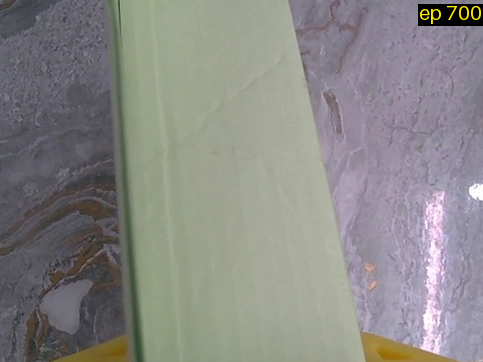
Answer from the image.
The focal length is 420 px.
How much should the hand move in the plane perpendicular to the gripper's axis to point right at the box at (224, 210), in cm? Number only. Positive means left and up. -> [1, 4]
